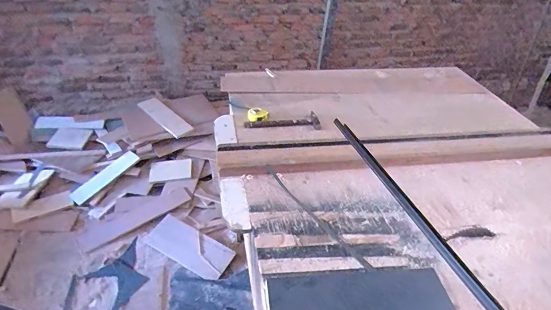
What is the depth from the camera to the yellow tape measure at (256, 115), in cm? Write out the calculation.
Opposite edges: (247, 115), (269, 114)
Physical size across the line of sight ≈ 8.5 cm
Size in the image = √((269 - 247)² + (115 - 114)²) = 22 px
Focal length ≈ 350 px
Distance from the camera = focal length · physical size / size in the image = 350 · 8.5 / 22 = 135.2 cm
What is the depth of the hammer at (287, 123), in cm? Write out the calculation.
Opposite edges: (244, 122), (320, 124)
Physical size across the line of sight ≈ 28.6 cm
Size in the image = √((320 - 244)² + (124 - 122)²) = 76 px
Distance from the camera = focal length · physical size / size in the image = 350 · 28.6 / 76 = 131.7 cm
